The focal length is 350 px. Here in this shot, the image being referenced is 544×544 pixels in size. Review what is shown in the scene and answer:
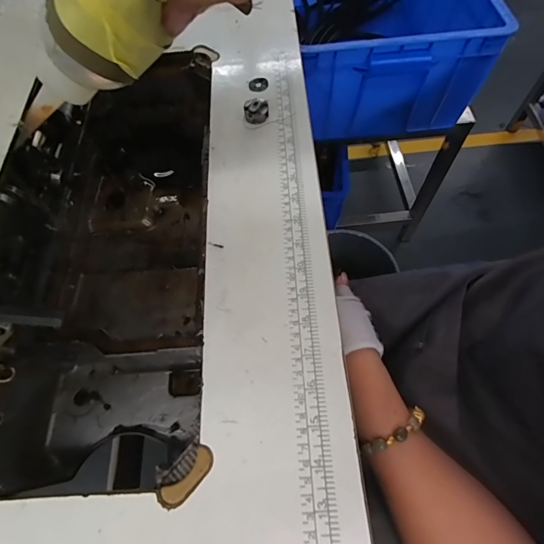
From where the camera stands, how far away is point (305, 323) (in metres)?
0.290

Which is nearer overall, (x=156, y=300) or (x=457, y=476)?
(x=457, y=476)

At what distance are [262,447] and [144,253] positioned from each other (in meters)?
0.268

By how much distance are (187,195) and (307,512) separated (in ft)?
1.191

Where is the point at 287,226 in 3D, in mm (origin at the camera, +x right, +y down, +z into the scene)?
(14, -43, 332)

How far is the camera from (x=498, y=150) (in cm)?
125.0

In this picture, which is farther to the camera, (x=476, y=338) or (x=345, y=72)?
(x=345, y=72)

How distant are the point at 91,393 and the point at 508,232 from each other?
1212mm

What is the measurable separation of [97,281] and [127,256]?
44 millimetres

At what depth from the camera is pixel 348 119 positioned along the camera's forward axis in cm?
67.5

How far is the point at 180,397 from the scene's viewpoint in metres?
0.369

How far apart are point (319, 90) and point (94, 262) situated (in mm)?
469

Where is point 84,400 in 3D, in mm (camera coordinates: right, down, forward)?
(-197, 135, 372)

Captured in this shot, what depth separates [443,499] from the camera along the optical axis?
0.265 metres

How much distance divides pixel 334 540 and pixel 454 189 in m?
1.218

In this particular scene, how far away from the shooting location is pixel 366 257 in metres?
0.854

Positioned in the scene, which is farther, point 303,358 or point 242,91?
point 242,91

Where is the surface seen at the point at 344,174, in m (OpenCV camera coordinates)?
(0.177, -0.238, 0.862)

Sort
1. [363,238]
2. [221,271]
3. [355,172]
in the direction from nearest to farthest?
[221,271] < [363,238] < [355,172]

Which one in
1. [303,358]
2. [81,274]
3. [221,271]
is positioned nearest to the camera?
[303,358]

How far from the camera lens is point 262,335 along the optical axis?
287 mm

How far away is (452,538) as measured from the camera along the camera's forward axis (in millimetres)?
253

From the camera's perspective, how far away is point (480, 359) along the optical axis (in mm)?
376
